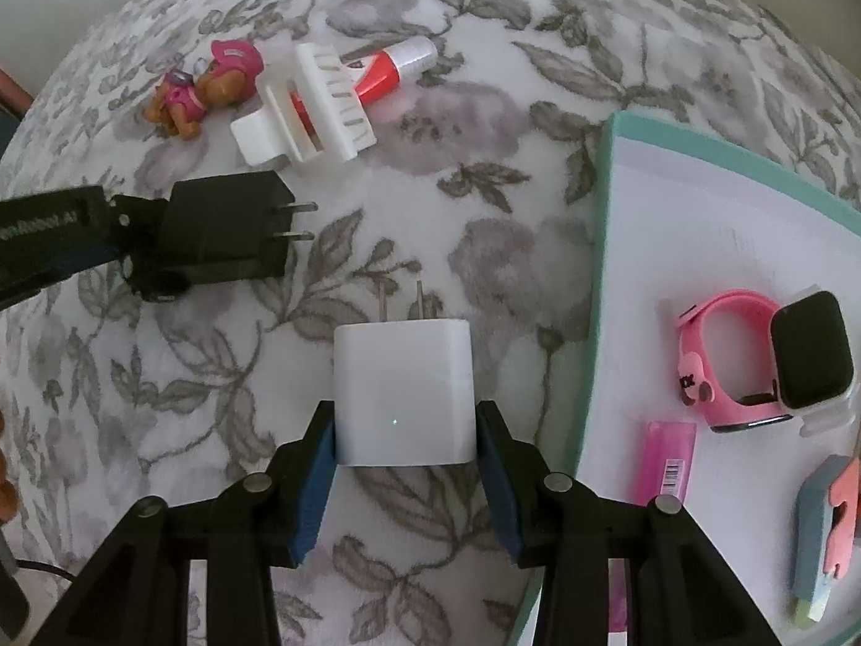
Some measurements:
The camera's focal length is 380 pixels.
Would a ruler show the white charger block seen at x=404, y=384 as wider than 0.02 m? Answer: Yes.
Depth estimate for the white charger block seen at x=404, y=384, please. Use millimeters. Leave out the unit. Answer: 106
